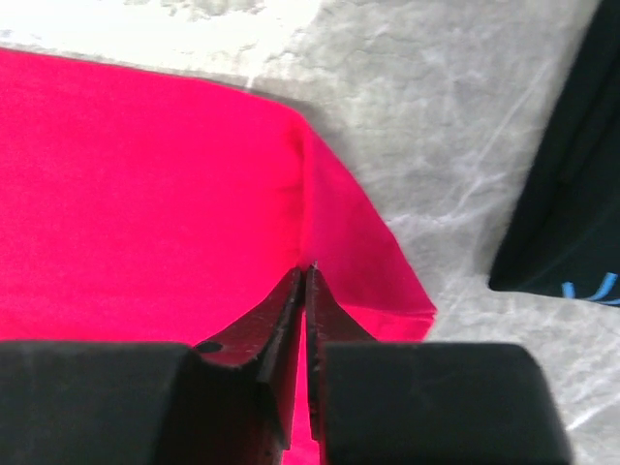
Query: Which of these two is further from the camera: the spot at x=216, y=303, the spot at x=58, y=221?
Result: The spot at x=216, y=303
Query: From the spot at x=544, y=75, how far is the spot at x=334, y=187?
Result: 8.8 cm
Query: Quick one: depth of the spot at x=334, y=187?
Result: 14.3 cm
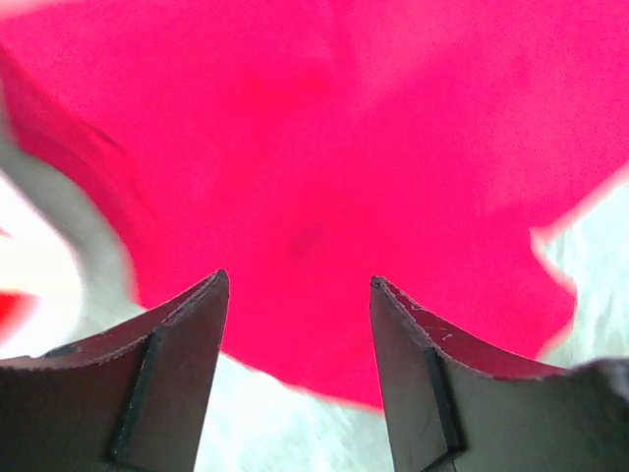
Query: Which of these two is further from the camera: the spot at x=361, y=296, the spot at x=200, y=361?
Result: The spot at x=361, y=296
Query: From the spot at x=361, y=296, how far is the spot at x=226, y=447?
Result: 15.4 cm
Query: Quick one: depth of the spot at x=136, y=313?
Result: 27.6 cm
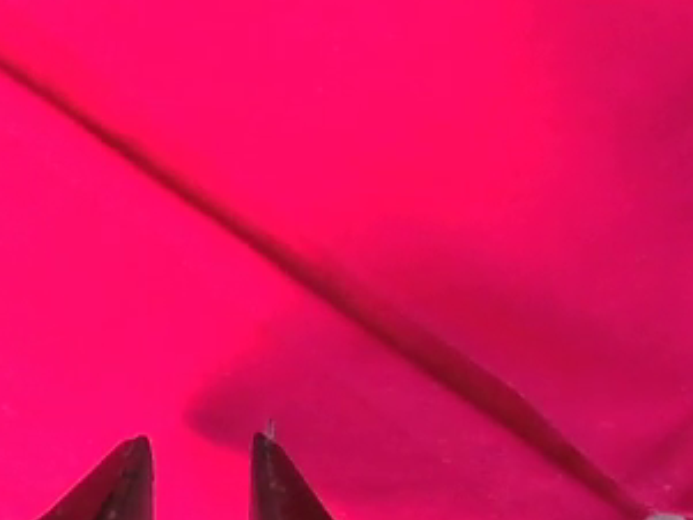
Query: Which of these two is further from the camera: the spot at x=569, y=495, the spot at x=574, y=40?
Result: The spot at x=569, y=495
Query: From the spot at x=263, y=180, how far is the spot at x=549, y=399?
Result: 6.0 cm
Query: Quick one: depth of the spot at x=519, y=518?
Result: 16.7 cm
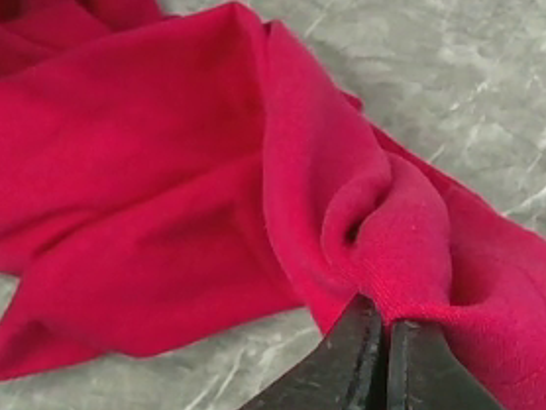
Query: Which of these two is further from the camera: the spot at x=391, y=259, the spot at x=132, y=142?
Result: The spot at x=132, y=142
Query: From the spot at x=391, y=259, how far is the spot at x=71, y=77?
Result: 23.5 cm
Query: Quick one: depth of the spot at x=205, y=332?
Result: 36.2 cm
